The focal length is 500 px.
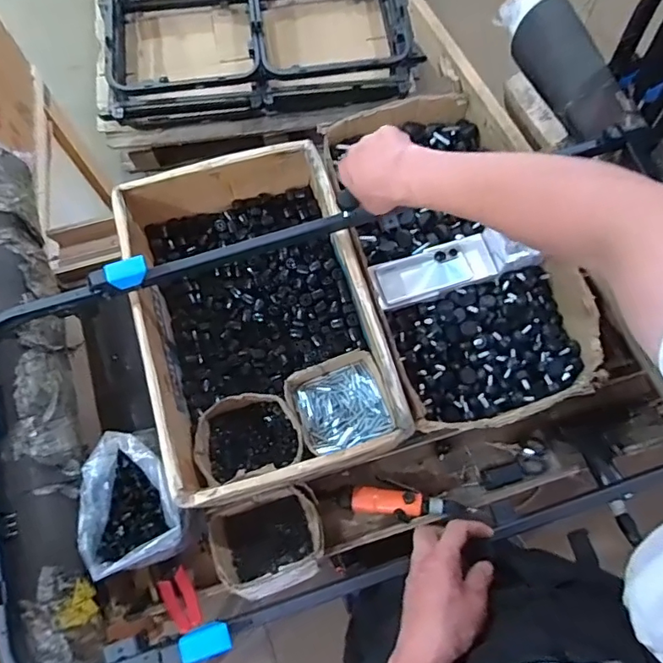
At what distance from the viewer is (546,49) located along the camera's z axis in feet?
3.054

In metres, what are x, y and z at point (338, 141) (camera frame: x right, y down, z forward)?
(0.013, -0.347, 0.918)

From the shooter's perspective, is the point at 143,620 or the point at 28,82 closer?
the point at 143,620

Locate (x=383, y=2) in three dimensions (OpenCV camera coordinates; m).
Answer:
(0.197, -1.248, 1.905)

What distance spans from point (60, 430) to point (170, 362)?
191mm

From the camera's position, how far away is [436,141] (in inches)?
37.60

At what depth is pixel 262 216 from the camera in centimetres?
92.7

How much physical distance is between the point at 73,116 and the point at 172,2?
0.626 m

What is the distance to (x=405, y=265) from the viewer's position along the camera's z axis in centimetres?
86.7

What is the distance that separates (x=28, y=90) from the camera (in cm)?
108.4

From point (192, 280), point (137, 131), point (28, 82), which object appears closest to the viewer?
point (192, 280)

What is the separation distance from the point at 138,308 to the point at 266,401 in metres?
0.245

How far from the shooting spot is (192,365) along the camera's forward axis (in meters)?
0.879

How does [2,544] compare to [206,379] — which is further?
[206,379]

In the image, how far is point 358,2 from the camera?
74.74 inches

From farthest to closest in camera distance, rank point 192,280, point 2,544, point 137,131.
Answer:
point 137,131
point 192,280
point 2,544

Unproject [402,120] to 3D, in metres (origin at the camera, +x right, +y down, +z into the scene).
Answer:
(0.131, -0.392, 0.933)

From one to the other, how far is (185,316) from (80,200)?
64.6cm

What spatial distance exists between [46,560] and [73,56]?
2.225 m

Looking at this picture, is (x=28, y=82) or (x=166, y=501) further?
(x=28, y=82)

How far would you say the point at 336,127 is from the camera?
90.8 cm

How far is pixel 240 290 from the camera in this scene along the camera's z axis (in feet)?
3.006

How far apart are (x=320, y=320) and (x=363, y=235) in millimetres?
170
